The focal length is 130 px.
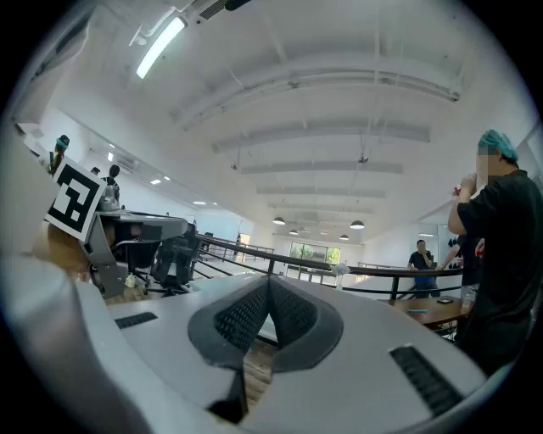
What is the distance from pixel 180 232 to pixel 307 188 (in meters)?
4.994

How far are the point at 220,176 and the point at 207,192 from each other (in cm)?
69.9

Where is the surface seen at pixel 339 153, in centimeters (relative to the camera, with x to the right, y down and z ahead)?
(177.5, -156.8, 295.5)

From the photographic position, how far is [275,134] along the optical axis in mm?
2803

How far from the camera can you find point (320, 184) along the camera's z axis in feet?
14.305

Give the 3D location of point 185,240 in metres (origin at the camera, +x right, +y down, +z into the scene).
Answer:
(-1.044, 0.324, 1.355)

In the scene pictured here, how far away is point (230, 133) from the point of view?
2923mm

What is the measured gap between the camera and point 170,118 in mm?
2179

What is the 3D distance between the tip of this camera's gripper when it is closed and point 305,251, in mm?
6878

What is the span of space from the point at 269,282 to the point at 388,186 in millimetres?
5196

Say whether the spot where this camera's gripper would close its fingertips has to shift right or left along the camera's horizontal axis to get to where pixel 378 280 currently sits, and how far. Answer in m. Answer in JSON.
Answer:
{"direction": "right", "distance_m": 2.128}

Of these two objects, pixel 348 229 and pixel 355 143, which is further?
pixel 348 229

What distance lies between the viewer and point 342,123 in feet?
7.014

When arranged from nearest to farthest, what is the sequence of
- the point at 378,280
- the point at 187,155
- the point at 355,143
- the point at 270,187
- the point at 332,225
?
the point at 378,280, the point at 355,143, the point at 187,155, the point at 270,187, the point at 332,225

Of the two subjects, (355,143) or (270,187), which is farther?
(270,187)

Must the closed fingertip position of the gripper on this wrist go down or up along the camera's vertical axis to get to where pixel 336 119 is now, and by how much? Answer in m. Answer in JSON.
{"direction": "up", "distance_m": 1.974}

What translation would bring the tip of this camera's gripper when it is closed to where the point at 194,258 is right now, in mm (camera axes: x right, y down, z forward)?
(-1021, 541, 1395)

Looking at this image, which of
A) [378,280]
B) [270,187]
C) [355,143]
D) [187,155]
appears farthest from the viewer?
[270,187]

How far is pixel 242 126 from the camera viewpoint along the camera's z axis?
8.837 ft

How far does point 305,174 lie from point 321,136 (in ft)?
5.448

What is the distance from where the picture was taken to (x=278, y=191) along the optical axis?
520.2 cm

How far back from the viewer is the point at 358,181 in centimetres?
365.4

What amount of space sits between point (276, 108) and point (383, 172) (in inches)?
130.66

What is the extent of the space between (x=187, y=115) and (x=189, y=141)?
84.2 centimetres

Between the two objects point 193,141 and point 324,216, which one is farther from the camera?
point 324,216

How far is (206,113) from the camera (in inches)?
83.55

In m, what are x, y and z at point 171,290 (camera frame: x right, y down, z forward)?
(-1.194, 0.917, 1.156)
